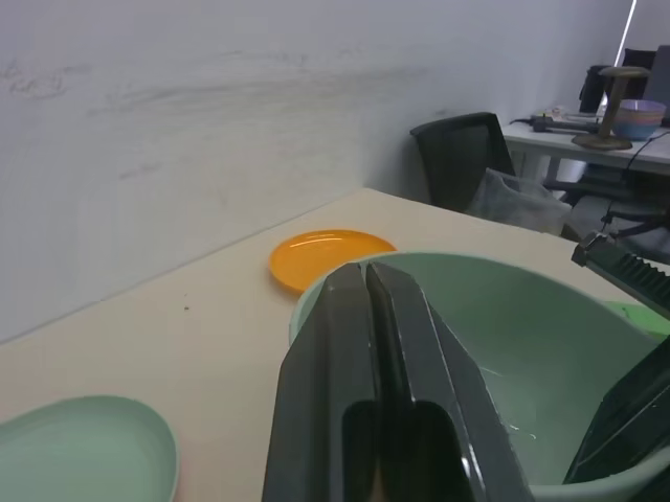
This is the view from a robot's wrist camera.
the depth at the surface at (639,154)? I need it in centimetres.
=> 109.8 centimetres
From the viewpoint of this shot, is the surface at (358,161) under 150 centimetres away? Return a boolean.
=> true
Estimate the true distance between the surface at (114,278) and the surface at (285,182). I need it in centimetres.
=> 31.1 centimetres
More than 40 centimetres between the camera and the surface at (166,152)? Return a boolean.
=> true
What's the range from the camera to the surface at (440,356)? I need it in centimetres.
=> 6.5 centimetres
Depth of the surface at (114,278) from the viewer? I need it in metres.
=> 0.556 metres
